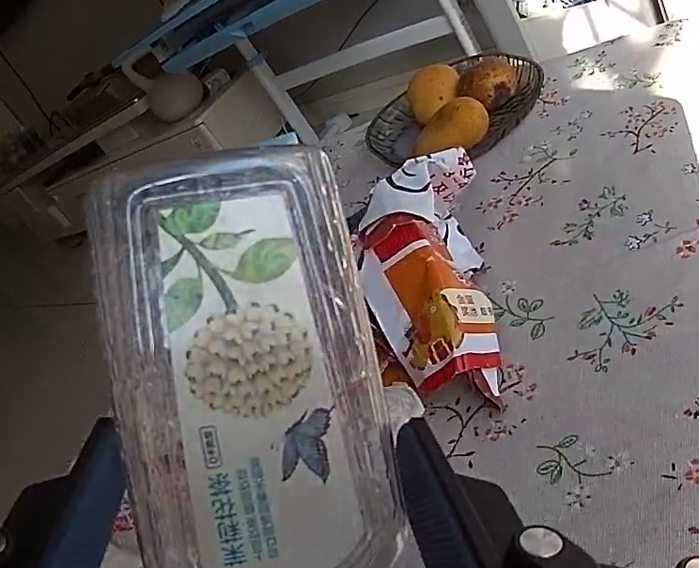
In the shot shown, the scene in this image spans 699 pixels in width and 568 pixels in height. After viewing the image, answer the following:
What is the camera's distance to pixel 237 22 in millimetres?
1096

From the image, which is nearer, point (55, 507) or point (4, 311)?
point (55, 507)

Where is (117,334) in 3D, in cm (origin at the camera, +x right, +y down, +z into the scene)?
(-4.6, 1.0, 10.9)

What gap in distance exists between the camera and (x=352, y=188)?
45.4 centimetres

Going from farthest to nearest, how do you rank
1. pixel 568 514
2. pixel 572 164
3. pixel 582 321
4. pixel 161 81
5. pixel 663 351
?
pixel 161 81 → pixel 572 164 → pixel 582 321 → pixel 663 351 → pixel 568 514

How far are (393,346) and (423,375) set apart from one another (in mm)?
21

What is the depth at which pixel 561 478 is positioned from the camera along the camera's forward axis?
7.97 inches

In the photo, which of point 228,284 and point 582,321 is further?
point 582,321

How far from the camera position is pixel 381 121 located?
1.588 ft

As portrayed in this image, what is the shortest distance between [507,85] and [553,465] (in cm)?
29.6

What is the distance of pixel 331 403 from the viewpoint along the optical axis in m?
0.114

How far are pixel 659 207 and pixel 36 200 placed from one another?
8.603 feet

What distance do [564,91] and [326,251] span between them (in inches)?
13.86

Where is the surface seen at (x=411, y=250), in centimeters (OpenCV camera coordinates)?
(2.9, -1.6, 26.6)

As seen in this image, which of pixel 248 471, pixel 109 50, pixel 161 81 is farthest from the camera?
pixel 109 50

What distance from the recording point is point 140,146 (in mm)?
1697

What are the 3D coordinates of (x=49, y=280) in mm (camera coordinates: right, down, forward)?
(-1299, -19, 2276)

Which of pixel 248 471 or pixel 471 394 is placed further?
pixel 471 394

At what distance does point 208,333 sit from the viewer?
11.2cm

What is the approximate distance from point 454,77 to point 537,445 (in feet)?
1.070

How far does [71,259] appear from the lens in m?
2.300

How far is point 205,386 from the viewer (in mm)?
109

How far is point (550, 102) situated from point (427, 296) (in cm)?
23.0
